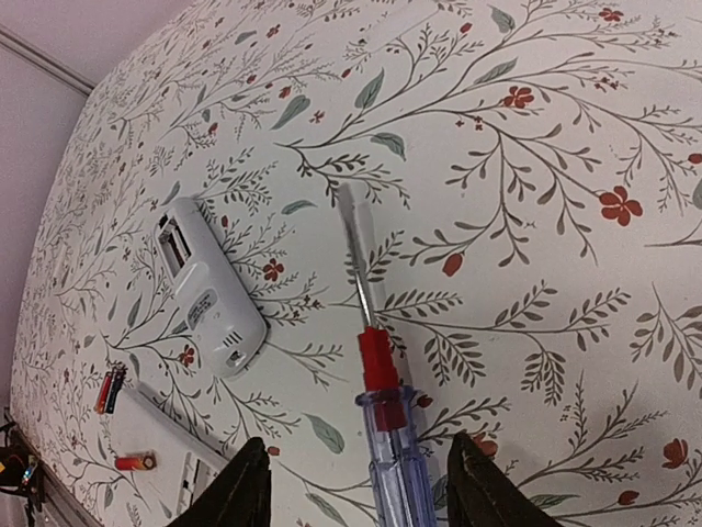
[request] How far away from the viewer does the screwdriver at (380, 373) sit (cm)? Number only.
[reply] 14.0
[request] Depth of the point at (350, 447) from the viewer (cm)? Number only.
[reply] 15.8
[request] Where along the depth axis is the point at (201, 326), counting from the camera (cm)? Number only.
[reply] 19.4
[request] Distance from camera to the point at (51, 101) minus distance to the point at (250, 467): what is it (cm)? Number only.
[reply] 52.3
[request] Which is the more faraway one, the point at (530, 166) or the point at (652, 291)?
[reply] point at (530, 166)
[request] What's the distance to the point at (669, 137) from the camera position (cm)? Number only.
[reply] 12.2
[request] What's the as-the-crow-flies distance from the point at (652, 291) to the screwdriver at (380, 373) (cm)? Number only.
[reply] 11.5
